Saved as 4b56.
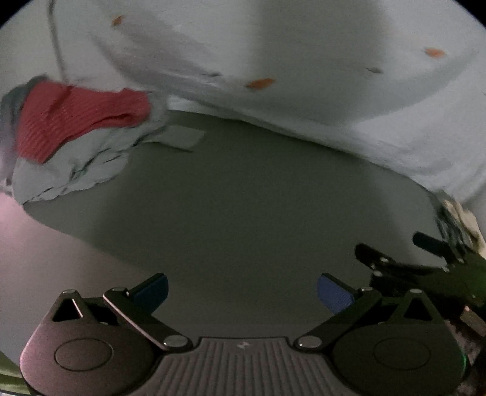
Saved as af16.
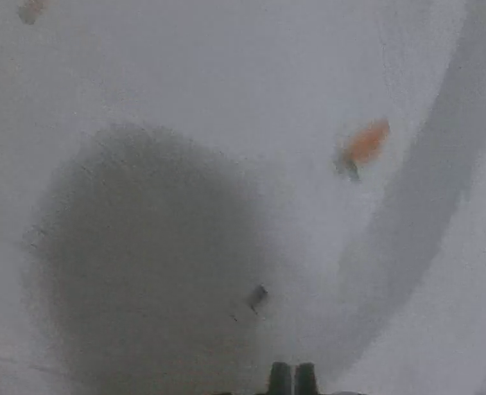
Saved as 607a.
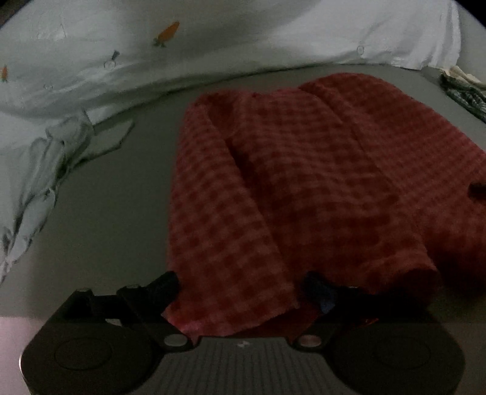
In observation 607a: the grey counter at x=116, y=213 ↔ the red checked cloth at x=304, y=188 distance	8 in
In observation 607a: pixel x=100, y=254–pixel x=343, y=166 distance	10 in
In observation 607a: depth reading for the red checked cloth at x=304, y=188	7 in
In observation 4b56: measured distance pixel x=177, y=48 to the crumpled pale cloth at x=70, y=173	16 in
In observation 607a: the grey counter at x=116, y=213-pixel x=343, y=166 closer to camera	Pixel x=343, y=166
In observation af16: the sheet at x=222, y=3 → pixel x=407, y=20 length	8 in
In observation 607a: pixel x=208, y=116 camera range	9 in
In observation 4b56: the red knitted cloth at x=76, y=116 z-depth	15 in
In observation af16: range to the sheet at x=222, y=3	20 in
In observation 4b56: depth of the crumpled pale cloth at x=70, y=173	15 in
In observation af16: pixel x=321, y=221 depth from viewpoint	19 in
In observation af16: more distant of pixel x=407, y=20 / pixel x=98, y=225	Pixel x=98, y=225
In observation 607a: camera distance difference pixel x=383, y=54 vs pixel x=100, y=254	8 in
